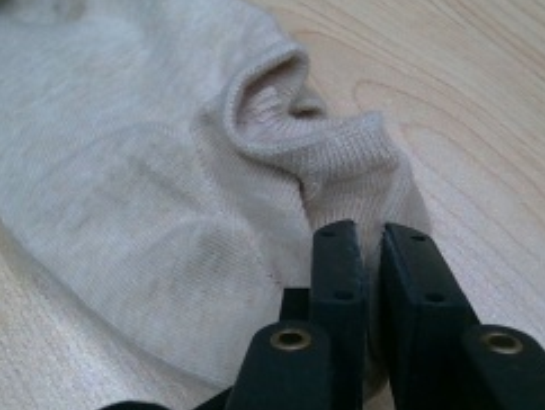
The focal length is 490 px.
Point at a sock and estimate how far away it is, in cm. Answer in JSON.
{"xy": [147, 145], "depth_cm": 11.4}
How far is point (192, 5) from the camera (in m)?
0.135
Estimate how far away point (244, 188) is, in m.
0.108
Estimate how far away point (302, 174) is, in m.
0.107
